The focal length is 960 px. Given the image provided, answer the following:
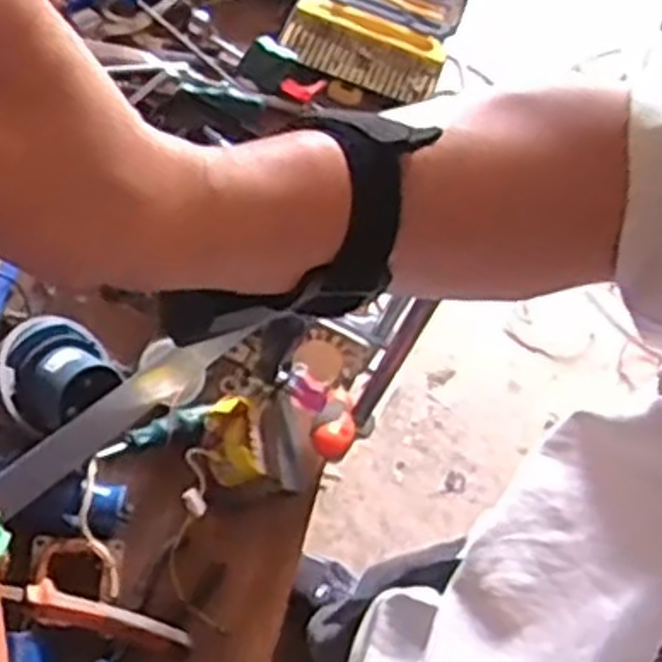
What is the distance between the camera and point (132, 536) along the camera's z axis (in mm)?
839

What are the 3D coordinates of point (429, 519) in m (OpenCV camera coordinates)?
(0.152, 0.300, 1.658)

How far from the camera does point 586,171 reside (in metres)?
0.372

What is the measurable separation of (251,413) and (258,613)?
166mm

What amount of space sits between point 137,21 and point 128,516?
568mm

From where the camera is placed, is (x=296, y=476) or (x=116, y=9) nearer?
(x=296, y=476)

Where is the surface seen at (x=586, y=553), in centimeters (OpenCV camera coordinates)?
(11.7, 10.2, 48.8)

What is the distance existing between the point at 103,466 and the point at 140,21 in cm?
52.7

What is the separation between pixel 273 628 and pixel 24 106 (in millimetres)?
702

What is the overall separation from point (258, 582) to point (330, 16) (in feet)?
2.148

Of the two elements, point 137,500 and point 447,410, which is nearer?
point 137,500

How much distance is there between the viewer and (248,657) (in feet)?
2.733

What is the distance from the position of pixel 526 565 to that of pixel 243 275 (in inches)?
10.50

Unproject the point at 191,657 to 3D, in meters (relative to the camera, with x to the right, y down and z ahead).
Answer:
(-0.115, 0.257, 0.803)

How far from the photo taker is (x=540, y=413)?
69.89 inches

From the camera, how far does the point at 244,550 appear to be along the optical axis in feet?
2.853

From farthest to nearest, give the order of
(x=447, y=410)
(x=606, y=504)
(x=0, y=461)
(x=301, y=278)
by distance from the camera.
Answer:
(x=447, y=410) → (x=0, y=461) → (x=606, y=504) → (x=301, y=278)

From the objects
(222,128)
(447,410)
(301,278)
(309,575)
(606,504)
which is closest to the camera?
(301,278)

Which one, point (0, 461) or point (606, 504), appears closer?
point (606, 504)

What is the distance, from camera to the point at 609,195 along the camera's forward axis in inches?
14.97

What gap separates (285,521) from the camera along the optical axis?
2.900 ft

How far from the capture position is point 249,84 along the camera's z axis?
106.7cm

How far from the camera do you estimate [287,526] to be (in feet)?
2.904
